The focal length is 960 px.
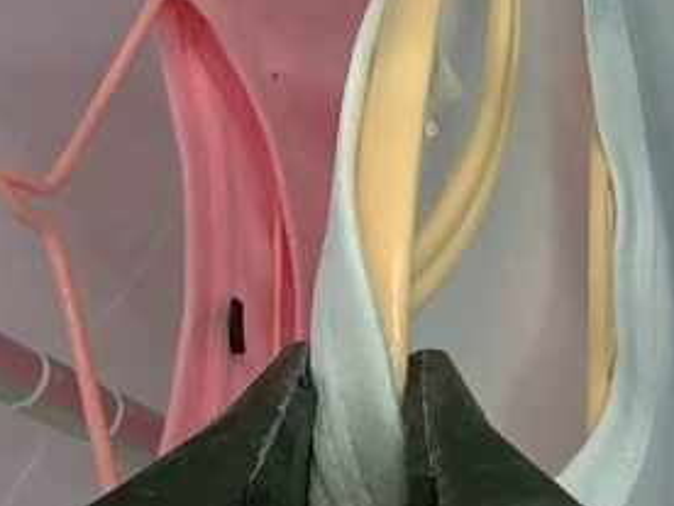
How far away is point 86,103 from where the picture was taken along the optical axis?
49.8cm

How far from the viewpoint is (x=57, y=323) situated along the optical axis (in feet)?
1.69

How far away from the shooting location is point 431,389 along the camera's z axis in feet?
0.39

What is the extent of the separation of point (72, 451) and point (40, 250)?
4.77 inches

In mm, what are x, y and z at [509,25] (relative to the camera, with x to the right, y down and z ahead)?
(33, -44, 183)

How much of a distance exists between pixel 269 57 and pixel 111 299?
0.26 meters

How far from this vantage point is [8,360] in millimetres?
317

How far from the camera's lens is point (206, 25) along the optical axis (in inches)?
11.87

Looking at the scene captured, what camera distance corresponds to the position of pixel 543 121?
0.19 metres

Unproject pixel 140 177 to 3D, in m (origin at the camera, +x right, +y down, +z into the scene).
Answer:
(-0.108, -0.042, 0.540)

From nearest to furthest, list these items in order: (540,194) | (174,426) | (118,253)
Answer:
(540,194), (174,426), (118,253)

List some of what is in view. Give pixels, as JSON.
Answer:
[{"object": "pale beige curved wooden hanger", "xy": [406, 128]}]

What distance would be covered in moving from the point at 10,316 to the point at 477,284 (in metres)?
0.36

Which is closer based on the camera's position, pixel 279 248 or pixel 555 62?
pixel 555 62

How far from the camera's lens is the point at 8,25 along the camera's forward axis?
45.1cm

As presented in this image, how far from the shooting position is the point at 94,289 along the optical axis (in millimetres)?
531

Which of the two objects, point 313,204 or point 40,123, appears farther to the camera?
point 40,123

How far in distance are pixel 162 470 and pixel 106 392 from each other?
278mm
